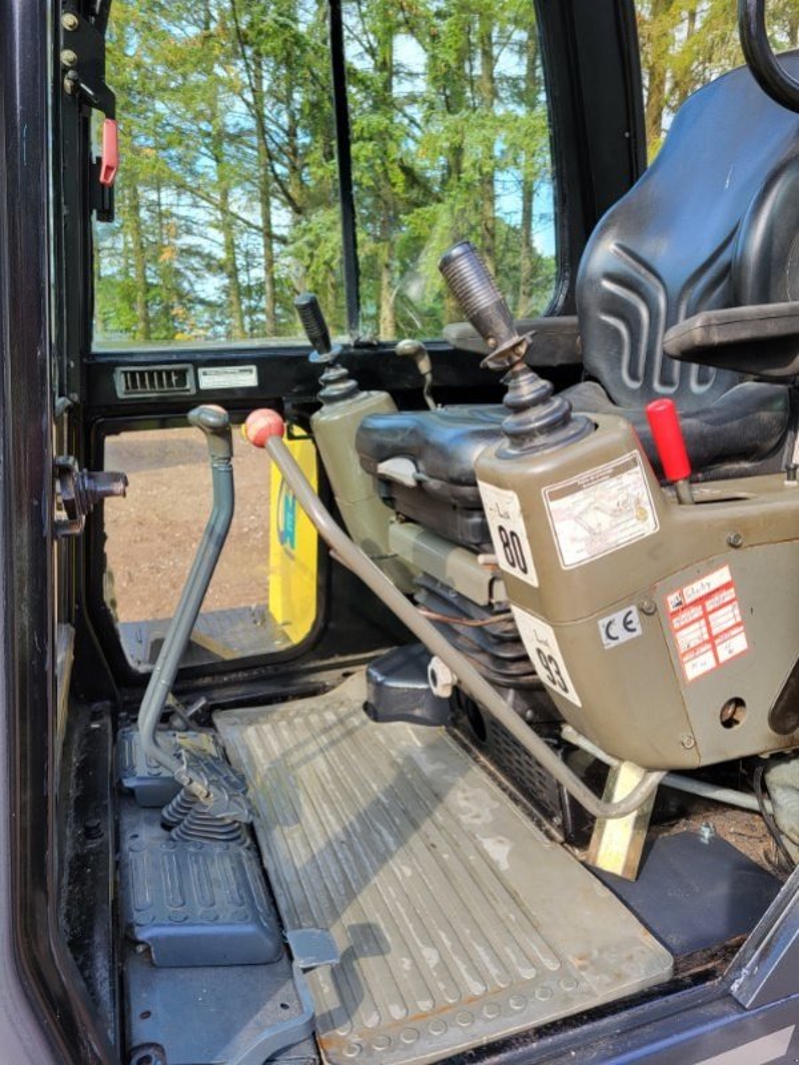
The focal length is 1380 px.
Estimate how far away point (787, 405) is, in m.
1.754
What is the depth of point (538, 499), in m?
1.404
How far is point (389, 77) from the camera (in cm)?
225.3
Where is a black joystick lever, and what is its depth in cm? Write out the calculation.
Location: (510, 353)
Endpoints: (454, 246), (555, 446)
Size in the image = √((555 - 454)² + (446 - 246)²) = 224 px
Physical size ≈ 22.9 cm
Distance from the camera = focal length × physical size / size in the image = 1380 × 22.9 / 224 = 141.1 cm
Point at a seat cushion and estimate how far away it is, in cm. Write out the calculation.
Location: (476, 429)
Endpoints: (360, 449), (787, 425)
Size in the image = √((787 - 360)² + (449 - 425)²) = 428 px
Physical size ≈ 54.7 cm
Distance from the camera = focal length × physical size / size in the image = 1380 × 54.7 / 428 = 176.4 cm
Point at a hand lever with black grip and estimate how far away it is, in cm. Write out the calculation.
Location: (192, 585)
Endpoints: (155, 760), (227, 412)
Size in the image = √((227 - 155)² + (760 - 412)²) = 355 px
Physical size ≈ 45.6 cm
Distance from the camera = focal length × physical size / size in the image = 1380 × 45.6 / 355 = 177.3 cm
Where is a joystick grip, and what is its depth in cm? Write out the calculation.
Location: (478, 296)
Endpoints: (452, 248), (508, 346)
Size in the image = √((508 - 452)² + (346 - 248)²) = 113 px
Physical size ≈ 11.5 cm
Distance from the camera = focal length × physical size / size in the image = 1380 × 11.5 / 113 = 140.4 cm
